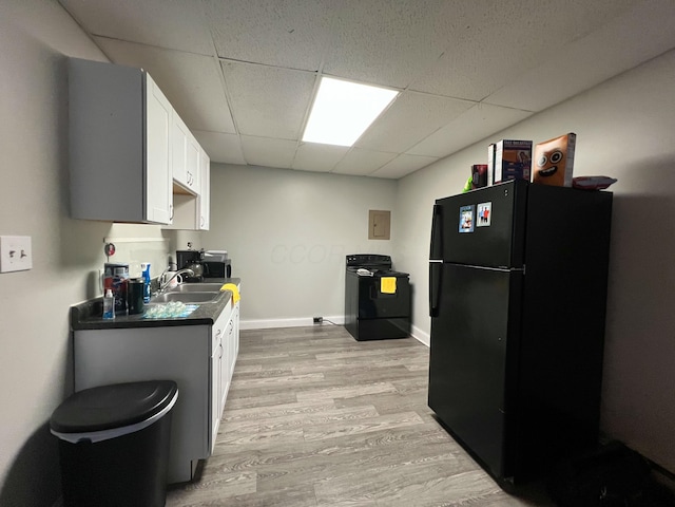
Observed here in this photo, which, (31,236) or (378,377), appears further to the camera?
(378,377)

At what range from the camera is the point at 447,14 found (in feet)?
4.03

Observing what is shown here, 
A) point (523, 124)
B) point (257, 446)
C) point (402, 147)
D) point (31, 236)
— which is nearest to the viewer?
point (31, 236)

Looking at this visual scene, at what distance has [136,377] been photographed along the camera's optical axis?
4.59 feet

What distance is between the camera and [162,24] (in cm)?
133

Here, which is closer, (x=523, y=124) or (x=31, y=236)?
(x=31, y=236)

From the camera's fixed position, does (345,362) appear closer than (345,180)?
Yes

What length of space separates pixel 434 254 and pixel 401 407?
4.13ft

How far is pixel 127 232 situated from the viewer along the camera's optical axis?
6.09 ft

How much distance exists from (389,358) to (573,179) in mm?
2369

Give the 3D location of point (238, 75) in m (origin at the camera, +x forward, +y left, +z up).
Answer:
(1.71, 0.62, 1.13)

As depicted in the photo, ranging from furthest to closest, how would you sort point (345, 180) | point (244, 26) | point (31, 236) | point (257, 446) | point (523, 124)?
point (345, 180) → point (523, 124) → point (257, 446) → point (244, 26) → point (31, 236)

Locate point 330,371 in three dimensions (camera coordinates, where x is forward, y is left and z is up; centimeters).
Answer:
(274, 7, -120)

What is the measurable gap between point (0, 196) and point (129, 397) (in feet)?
3.02

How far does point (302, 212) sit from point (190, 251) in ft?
5.46

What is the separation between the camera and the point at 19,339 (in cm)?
105

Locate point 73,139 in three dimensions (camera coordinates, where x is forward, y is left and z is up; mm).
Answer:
(1298, 1272, 546)

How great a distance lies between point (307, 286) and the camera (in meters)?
4.12

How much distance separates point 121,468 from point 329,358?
6.96ft

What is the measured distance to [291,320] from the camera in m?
4.07

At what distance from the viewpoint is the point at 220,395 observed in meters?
1.79

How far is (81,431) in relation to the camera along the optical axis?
1.01 meters

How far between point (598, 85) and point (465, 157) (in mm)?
1209
